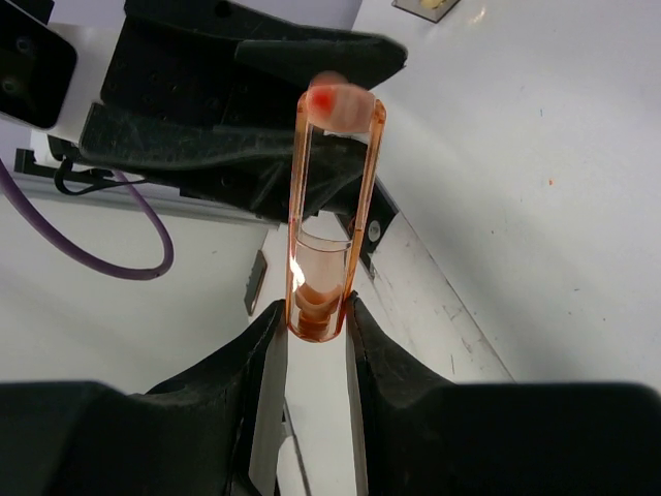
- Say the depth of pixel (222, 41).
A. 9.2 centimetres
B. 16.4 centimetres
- B
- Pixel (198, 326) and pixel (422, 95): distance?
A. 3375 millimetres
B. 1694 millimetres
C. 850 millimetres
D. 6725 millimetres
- C
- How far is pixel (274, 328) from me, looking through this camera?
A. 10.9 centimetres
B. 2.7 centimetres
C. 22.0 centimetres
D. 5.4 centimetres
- A
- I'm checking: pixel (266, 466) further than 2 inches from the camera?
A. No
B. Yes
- B
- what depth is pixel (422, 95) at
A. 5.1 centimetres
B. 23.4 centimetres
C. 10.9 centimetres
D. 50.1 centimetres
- D
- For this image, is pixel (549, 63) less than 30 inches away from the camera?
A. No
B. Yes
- B
